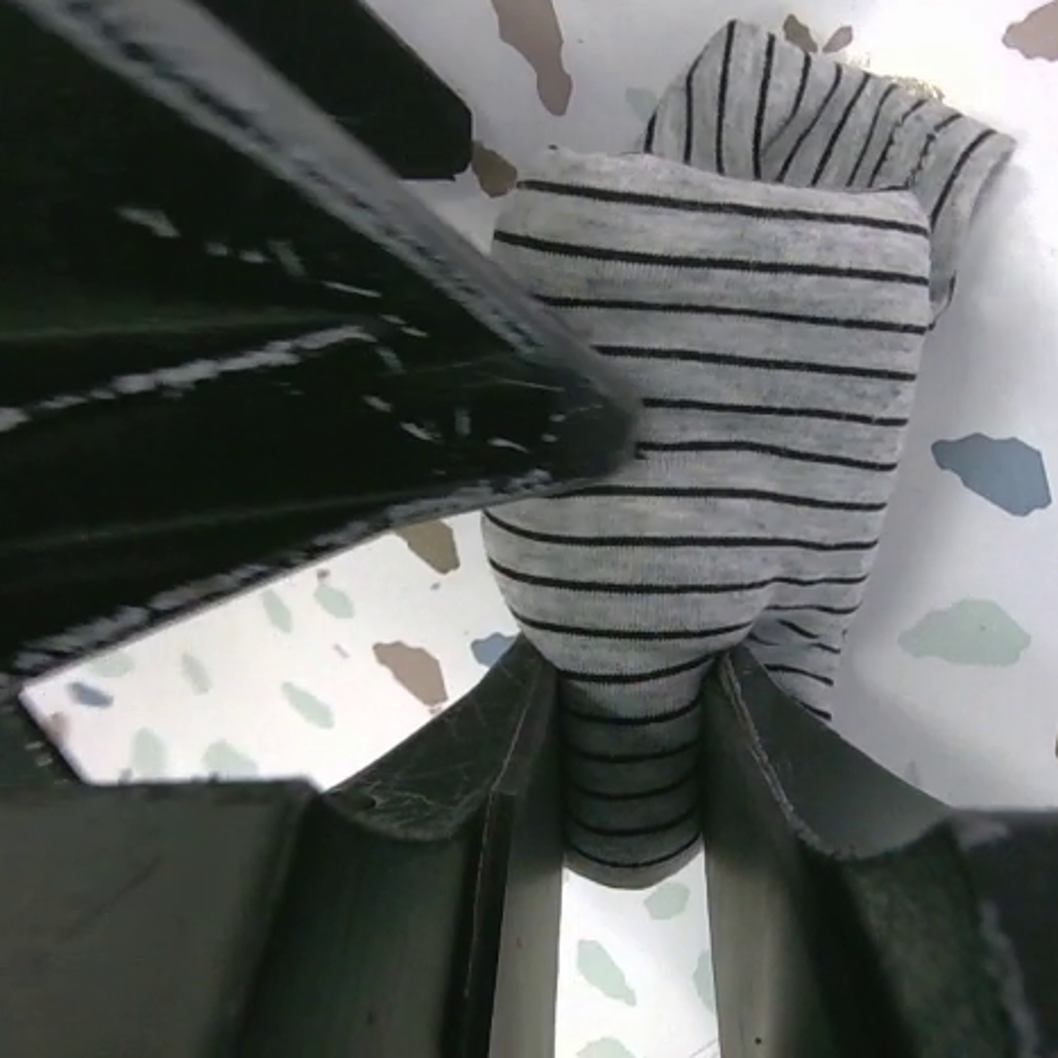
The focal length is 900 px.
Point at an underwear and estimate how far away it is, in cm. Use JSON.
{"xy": [717, 424], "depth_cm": 11.0}
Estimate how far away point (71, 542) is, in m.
0.08
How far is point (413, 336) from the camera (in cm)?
8.0
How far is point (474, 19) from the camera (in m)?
0.17
